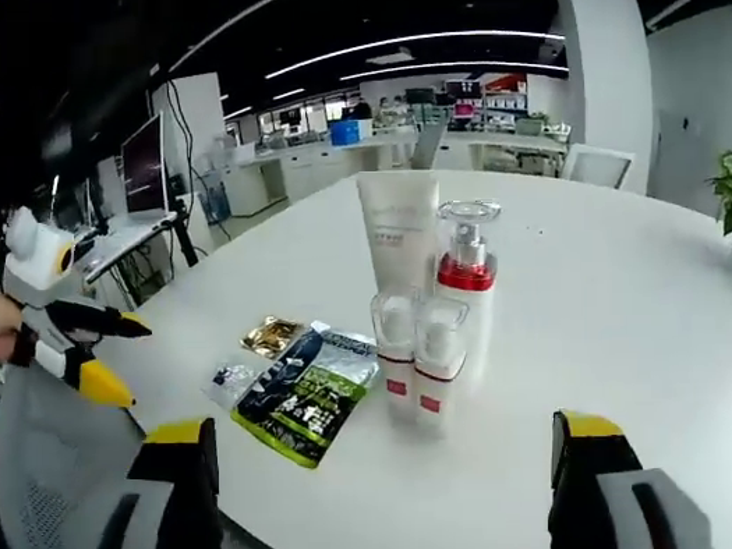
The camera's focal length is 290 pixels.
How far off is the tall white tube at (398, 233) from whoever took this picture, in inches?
7.8
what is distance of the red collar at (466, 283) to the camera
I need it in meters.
0.175
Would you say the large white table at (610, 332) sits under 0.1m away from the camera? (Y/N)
N.
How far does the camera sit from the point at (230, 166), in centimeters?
332.4
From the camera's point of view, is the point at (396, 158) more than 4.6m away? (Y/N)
N.
